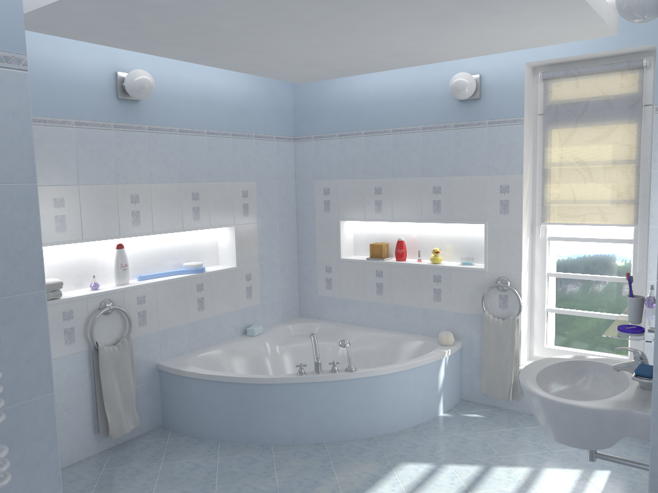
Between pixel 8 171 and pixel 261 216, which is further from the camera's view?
pixel 261 216

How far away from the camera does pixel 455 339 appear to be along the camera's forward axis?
4.25 m

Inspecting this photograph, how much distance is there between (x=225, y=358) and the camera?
425cm

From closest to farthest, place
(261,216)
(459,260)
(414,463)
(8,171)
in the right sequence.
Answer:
(8,171) → (414,463) → (459,260) → (261,216)

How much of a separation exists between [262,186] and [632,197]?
2687 millimetres

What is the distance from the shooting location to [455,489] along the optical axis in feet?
9.98

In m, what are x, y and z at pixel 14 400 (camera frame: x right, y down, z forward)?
(-0.95, 0.47, 1.72)

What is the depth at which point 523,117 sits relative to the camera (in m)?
3.80

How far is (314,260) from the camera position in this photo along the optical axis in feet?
16.3

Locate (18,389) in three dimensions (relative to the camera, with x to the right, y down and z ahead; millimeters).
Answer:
(-943, 437, 1732)

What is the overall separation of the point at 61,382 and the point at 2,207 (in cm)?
200

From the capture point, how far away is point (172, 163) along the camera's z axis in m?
3.92

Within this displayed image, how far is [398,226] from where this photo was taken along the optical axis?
4.66 meters

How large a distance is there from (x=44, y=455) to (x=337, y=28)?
2215 mm

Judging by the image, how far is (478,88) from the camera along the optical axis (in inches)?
155

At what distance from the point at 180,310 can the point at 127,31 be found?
1.96 meters

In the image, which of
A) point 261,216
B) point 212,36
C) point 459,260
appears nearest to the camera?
point 212,36

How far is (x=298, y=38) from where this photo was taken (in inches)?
117

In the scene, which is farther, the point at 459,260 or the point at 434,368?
the point at 459,260

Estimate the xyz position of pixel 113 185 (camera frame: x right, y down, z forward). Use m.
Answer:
(-1.35, -0.38, 3.56)

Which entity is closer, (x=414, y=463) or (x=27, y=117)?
(x=27, y=117)

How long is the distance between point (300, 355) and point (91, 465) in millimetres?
1712

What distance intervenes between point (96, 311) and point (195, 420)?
0.95 m
